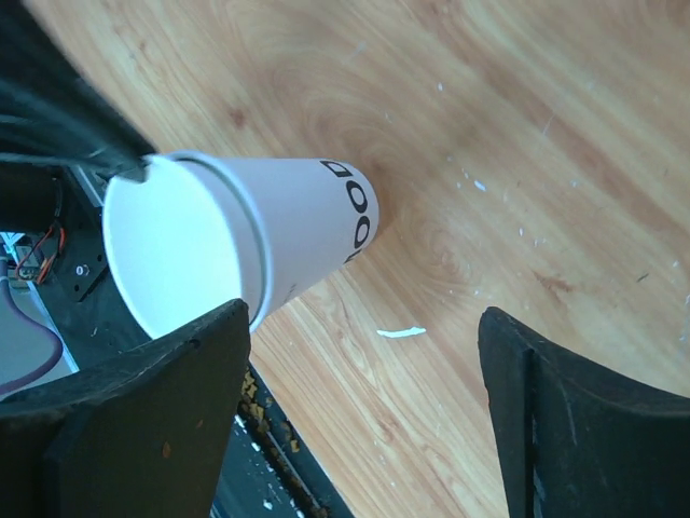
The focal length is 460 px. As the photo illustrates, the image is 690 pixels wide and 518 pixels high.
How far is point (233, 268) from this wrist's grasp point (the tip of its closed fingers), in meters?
0.06

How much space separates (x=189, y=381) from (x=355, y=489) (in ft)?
0.82

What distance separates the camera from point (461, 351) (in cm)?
28.5

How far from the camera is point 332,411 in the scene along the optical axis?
0.33 metres

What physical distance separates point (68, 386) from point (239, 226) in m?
0.10

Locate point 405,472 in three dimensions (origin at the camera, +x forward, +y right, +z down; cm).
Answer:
(30.1, 4.0, 13.9)

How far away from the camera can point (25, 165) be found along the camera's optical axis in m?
0.42

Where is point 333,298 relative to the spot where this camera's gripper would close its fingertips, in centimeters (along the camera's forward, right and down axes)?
(17.7, -1.3, 1.0)

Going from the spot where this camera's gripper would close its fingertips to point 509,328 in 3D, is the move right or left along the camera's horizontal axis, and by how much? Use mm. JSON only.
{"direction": "right", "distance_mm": 35}

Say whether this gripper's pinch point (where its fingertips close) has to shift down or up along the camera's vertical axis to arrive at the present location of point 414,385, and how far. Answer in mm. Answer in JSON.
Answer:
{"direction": "down", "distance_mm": 65}

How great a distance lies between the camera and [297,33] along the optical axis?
34.5 cm

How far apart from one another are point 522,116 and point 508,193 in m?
0.05

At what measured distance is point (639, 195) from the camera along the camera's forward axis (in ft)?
0.79

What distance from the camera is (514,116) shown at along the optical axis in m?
0.27

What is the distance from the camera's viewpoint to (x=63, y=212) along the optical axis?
44.4 cm

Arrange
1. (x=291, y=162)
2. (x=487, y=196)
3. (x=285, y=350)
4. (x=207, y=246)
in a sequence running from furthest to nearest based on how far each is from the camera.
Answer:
(x=285, y=350) > (x=487, y=196) > (x=291, y=162) > (x=207, y=246)

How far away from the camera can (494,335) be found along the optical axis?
123mm

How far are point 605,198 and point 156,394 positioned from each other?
24.9cm

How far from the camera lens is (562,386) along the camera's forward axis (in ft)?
0.26

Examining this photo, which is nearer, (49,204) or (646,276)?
(646,276)

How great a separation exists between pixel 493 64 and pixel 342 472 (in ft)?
0.94

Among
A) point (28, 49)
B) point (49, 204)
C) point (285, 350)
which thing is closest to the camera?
point (28, 49)

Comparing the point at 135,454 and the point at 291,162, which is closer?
the point at 135,454

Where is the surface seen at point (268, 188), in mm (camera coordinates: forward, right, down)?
(195, -31, -29)

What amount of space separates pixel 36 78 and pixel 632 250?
0.28 meters

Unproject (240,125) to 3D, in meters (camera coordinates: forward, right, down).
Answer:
(0.367, -0.080, -0.104)

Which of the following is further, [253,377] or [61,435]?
[253,377]
